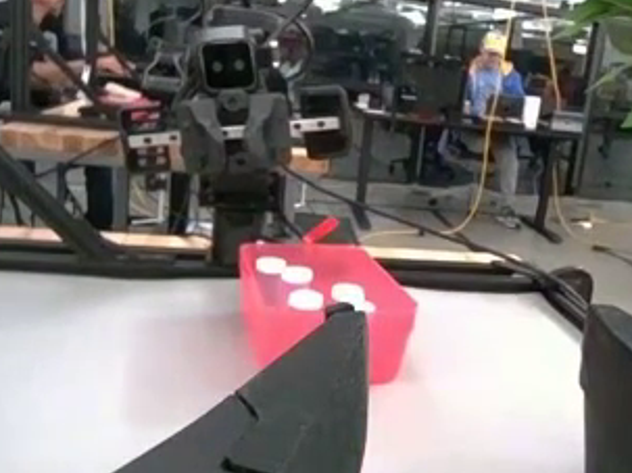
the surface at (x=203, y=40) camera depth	57 cm
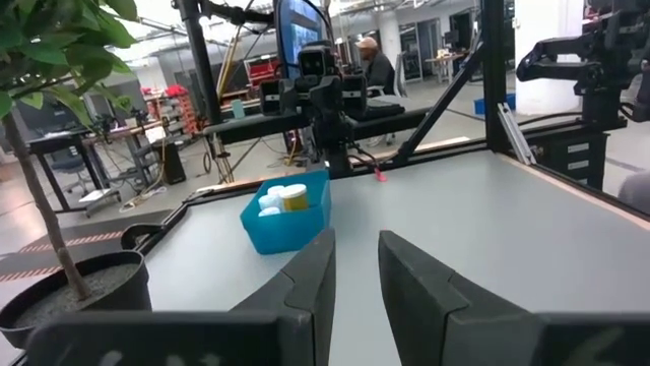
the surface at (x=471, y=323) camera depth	5 cm
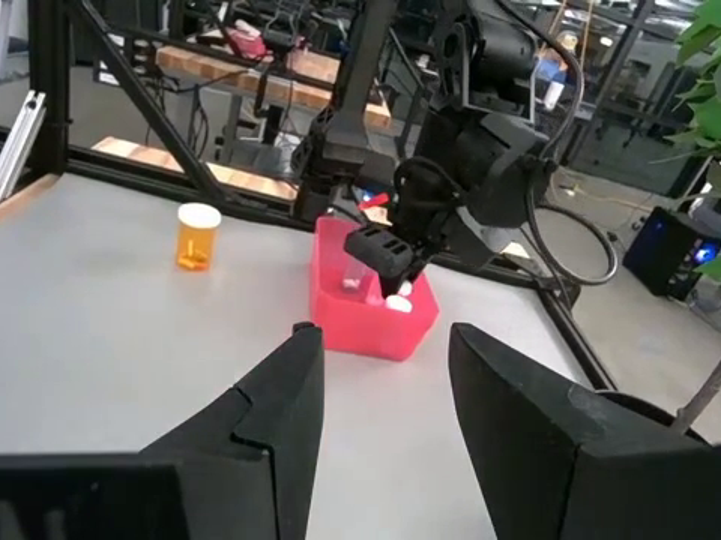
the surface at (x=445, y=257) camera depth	74 cm
